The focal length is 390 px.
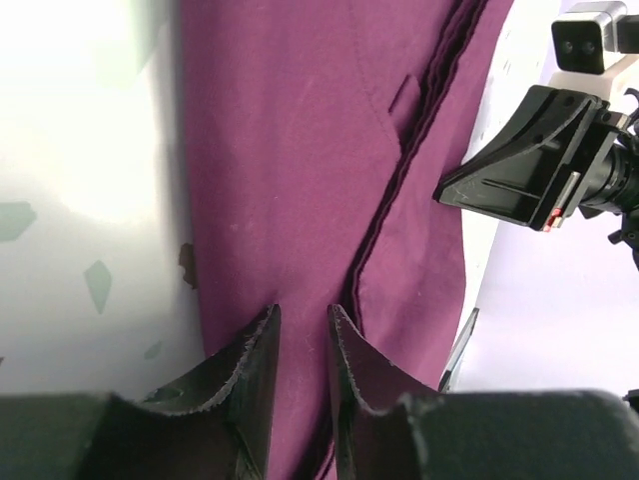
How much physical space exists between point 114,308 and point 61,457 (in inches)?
2.96

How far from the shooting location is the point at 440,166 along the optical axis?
26.0 cm

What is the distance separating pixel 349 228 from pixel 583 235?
0.700m

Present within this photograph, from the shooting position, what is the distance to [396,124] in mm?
194

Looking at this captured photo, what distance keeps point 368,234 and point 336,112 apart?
0.072 meters

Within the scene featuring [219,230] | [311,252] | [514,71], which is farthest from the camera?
[514,71]

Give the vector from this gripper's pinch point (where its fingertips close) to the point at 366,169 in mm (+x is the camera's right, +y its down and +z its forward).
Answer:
(27, -58, 27)

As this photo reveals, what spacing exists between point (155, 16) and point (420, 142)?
0.153m

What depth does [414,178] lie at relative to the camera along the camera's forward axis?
8.66 inches

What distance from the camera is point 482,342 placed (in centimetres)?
91.9

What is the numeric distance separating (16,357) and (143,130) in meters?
0.056

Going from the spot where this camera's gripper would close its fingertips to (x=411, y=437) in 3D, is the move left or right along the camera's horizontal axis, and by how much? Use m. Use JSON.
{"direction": "right", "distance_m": 0.017}

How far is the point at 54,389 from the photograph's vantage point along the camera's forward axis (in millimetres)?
91

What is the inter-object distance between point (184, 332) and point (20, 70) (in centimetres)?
8.0

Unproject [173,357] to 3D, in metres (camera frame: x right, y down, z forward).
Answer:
(-0.048, 0.036, 0.121)

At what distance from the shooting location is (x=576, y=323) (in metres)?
0.780

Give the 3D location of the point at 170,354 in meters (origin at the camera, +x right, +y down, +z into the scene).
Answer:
(-0.048, 0.034, 0.120)

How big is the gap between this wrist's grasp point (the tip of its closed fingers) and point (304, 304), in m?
0.017

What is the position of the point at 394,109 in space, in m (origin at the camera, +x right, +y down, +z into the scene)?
(0.033, -0.065, 0.189)

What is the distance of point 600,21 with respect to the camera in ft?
0.851

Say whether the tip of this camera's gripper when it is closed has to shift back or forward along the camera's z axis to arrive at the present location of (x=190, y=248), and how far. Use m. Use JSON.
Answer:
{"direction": "back", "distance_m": 0.034}

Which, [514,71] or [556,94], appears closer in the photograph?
[556,94]

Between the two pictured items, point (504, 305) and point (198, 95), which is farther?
point (504, 305)

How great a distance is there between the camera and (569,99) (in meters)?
0.276

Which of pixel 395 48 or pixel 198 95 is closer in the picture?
pixel 198 95

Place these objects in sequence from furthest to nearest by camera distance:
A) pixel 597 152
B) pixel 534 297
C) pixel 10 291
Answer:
pixel 534 297, pixel 597 152, pixel 10 291

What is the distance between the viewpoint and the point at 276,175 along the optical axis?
126 millimetres
